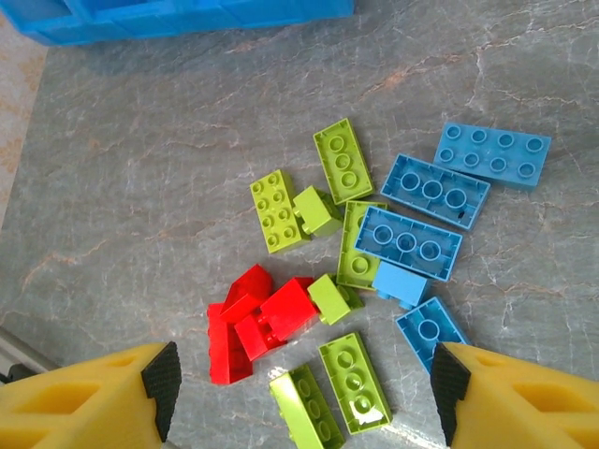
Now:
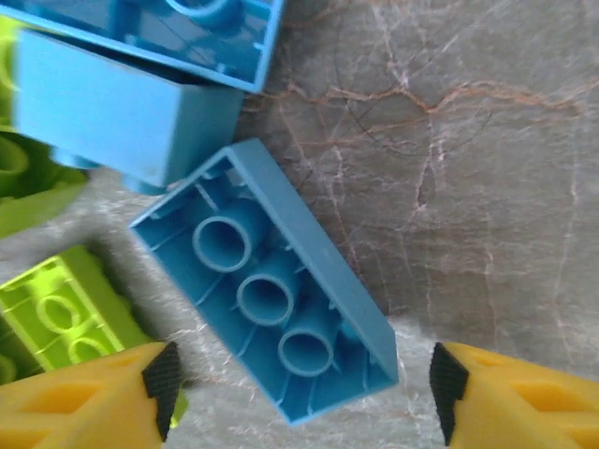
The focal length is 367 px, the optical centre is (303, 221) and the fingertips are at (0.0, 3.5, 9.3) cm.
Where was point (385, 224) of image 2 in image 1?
[490, 334]
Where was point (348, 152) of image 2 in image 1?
[473, 304]
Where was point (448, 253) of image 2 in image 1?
[519, 349]
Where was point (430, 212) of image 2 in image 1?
[509, 330]
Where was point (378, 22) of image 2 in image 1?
[483, 261]
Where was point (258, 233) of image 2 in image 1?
[441, 328]
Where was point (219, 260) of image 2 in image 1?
[426, 336]
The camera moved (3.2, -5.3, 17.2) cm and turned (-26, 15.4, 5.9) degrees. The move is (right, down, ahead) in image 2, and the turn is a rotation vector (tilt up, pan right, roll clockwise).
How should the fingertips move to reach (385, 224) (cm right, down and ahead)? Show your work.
Match in image 1: (490, 334)
Lens distortion: small
Corrected for the turn = (490, 334) rotated by (26, -15.4, -5.9) degrees = (376, 148)
Shift in y = 148 - 224 = -76 px
Pixels from centre = 148 - 221 = -73 px
Depth = (focal length · move down - pixels from centre · move ahead) / shift = (367 · (-5.3) - (-73) · 17.2) / (-76) = (-1945.1 - (-1255.6)) / (-76) = -689.5 / (-76) = 9.1 cm
Right of the camera = (x - centre x) · depth / focal length = (385 - 303) · 9.1 / 367 = 2.0 cm
Down from the camera = (y - centre y) · depth / focal length = (224 - 221) · 9.1 / 367 = 0.1 cm
Offset = (right, down, depth) - fingertips = (2.0, 0.1, 9.1) - (0.0, 3.5, 9.3) = (2.0, -3.4, -0.2) cm
If I closed now, would that point be between the fingertips? no
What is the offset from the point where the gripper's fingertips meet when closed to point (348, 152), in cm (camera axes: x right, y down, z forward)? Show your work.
Match in image 1: (473, 304)
Lens distortion: small, but the parallax is too slight for a reliable depth
Depth by eye ≈ 9.0 cm
Right of the camera = (x - centre x) · depth / focal length = (348 - 303) · 9.0 / 367 = 1.1 cm
Down from the camera = (y - centre y) · depth / focal length = (152 - 221) · 9.0 / 367 = -1.7 cm
Offset = (right, down, depth) - fingertips = (1.1, -1.7, 9.0) - (0.0, 3.5, 9.3) = (1.1, -5.2, -0.3) cm
If I closed now, would that point be between the fingertips? no
